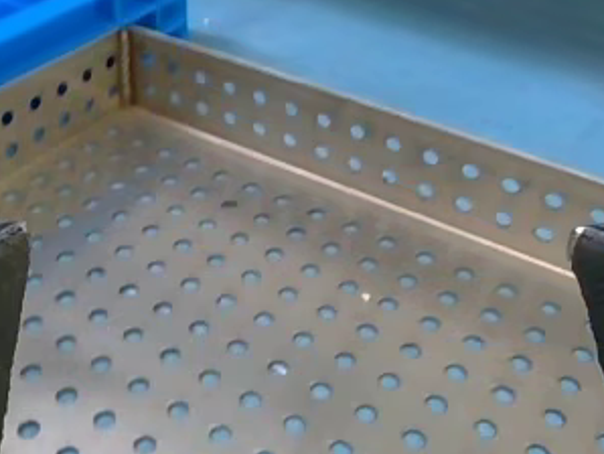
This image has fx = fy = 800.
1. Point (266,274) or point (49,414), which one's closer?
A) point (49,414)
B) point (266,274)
A
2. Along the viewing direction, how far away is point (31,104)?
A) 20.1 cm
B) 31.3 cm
B
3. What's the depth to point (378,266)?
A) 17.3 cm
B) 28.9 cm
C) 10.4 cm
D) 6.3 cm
B
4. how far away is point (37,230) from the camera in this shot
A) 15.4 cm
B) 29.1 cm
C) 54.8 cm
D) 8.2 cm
B
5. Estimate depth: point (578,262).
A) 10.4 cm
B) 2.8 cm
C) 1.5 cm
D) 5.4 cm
A
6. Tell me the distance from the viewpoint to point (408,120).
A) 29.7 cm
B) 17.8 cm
A
